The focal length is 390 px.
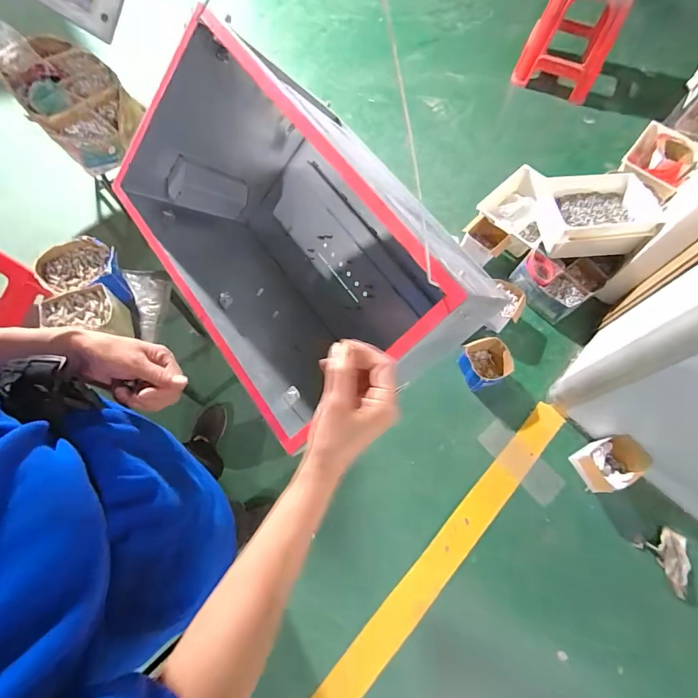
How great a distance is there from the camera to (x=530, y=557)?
4.209 ft

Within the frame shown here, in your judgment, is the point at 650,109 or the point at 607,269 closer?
the point at 607,269

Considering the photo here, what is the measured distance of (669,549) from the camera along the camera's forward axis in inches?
47.45

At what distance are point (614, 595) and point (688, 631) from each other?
0.198 m

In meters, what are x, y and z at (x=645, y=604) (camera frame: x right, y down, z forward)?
(0.877, 0.756, 1.151)

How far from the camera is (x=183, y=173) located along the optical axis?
0.663 m

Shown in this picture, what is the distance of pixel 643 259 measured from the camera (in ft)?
4.490

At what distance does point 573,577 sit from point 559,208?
1.263 metres

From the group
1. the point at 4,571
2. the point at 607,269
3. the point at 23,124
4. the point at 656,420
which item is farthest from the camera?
the point at 23,124

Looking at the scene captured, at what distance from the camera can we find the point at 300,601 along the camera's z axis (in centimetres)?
115.1

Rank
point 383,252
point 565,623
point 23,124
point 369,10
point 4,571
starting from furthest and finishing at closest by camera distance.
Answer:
point 369,10
point 23,124
point 565,623
point 383,252
point 4,571

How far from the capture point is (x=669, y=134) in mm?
1829

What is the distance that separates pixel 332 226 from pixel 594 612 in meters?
1.332

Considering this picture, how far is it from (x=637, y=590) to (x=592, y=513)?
0.738 ft

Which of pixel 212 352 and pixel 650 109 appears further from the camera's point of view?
pixel 650 109

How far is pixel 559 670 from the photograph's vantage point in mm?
1071

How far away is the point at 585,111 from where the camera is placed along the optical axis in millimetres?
1966

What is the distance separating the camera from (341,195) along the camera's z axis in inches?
30.36

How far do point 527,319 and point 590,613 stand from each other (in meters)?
0.967

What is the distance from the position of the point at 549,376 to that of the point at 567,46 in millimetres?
1896

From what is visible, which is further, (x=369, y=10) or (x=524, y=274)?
(x=369, y=10)

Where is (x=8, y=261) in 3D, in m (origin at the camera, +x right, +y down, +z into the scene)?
(-1.076, -0.277, 1.228)

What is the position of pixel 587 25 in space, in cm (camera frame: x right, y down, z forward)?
(125.0, -169.8, 203.8)
